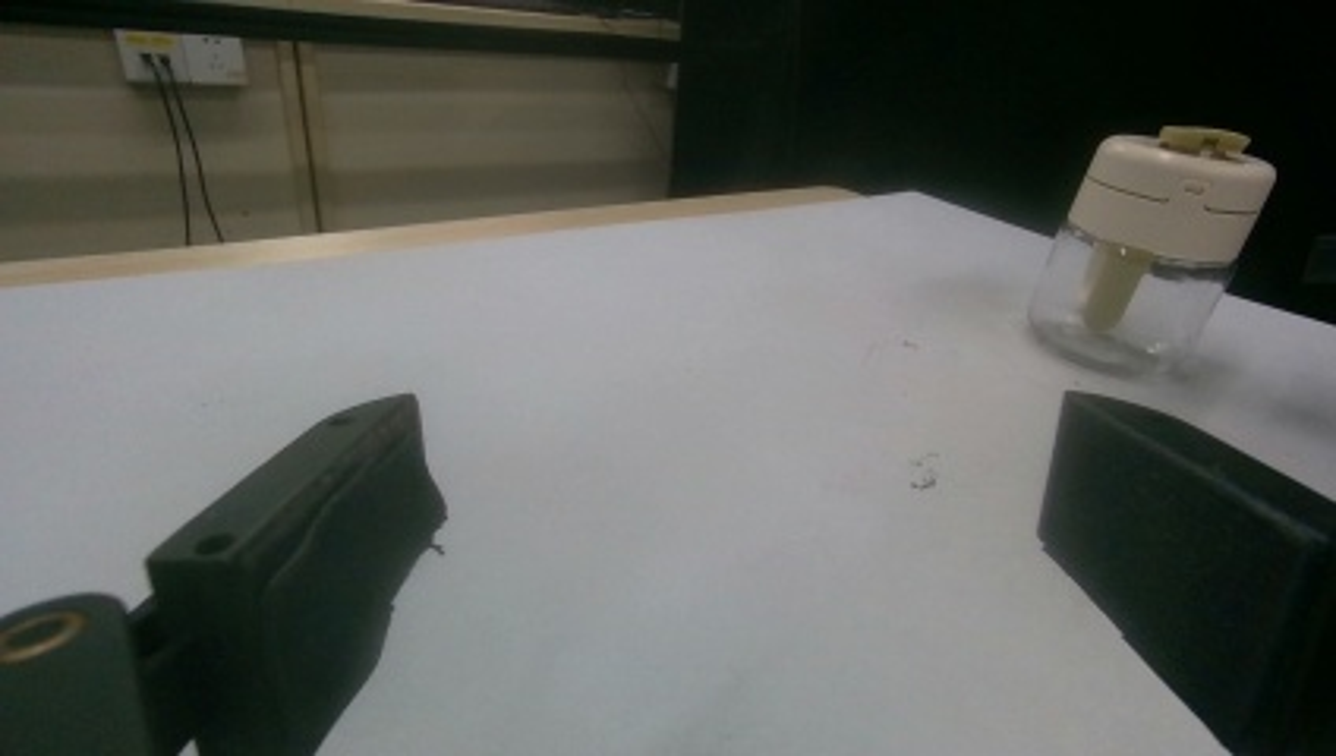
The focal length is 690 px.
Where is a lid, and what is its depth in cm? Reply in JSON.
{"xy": [1170, 196], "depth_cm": 32.9}
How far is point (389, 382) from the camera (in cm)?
28.5
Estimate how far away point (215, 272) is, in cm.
35.2
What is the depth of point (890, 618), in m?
0.206
